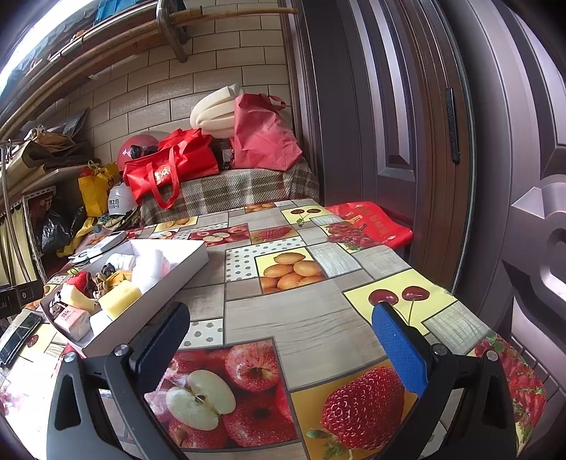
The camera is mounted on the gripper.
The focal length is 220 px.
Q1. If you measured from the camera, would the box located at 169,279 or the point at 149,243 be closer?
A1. The box located at 169,279

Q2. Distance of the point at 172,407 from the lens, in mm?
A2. Approx. 137 millimetres

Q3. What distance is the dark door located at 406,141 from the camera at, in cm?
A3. Approx. 55 centimetres

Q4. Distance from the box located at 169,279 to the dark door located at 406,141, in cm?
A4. Approx. 72 centimetres

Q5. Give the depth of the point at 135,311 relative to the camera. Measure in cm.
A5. Approx. 22 centimetres

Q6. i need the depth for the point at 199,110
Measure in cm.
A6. Approx. 76 centimetres

